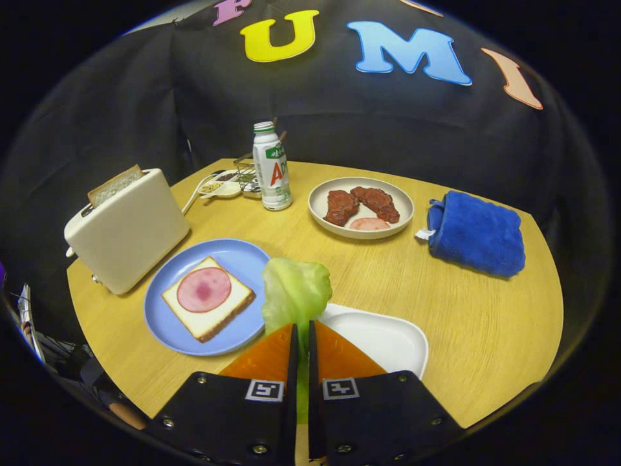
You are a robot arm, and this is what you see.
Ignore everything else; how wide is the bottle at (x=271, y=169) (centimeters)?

6.1

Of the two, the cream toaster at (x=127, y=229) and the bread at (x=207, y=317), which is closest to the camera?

bread

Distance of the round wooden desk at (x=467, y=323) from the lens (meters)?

0.198

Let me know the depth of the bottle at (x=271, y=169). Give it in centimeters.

37.2

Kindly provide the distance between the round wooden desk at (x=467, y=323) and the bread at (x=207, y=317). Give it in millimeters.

332

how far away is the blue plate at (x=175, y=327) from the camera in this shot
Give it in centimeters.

21.8

